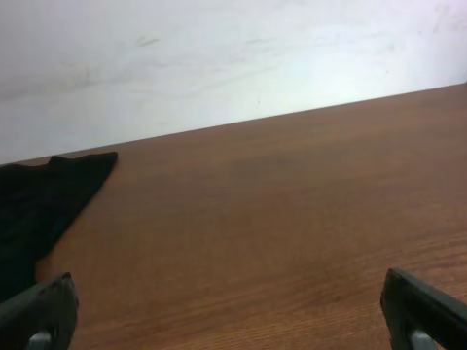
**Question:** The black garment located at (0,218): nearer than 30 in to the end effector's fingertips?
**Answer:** yes

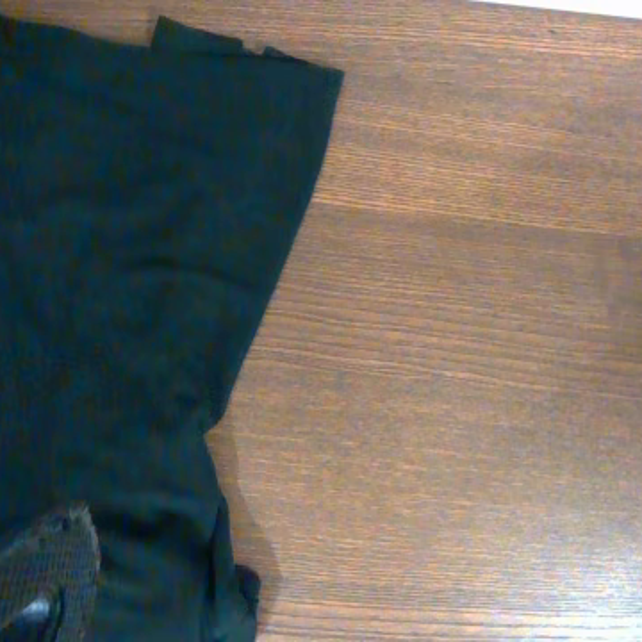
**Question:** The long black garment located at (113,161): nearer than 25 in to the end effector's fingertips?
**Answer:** yes

